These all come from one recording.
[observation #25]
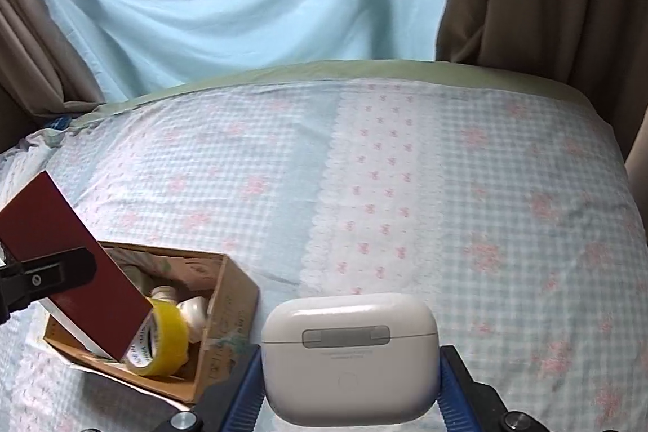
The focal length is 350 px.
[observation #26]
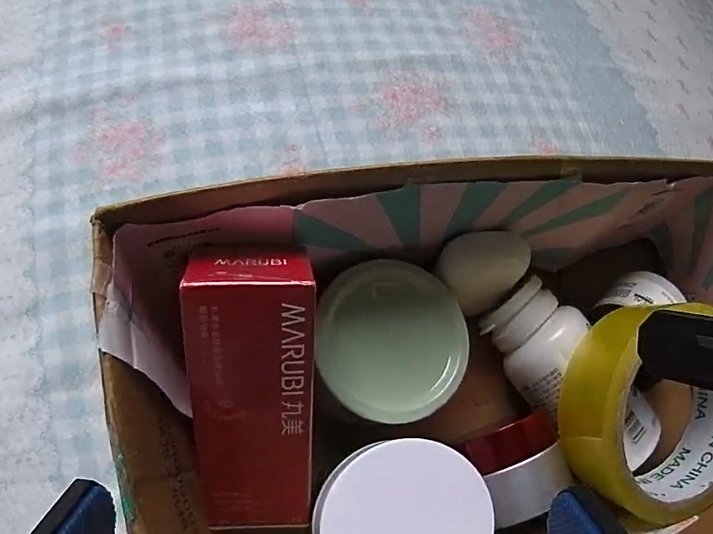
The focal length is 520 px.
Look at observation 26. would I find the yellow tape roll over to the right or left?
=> right
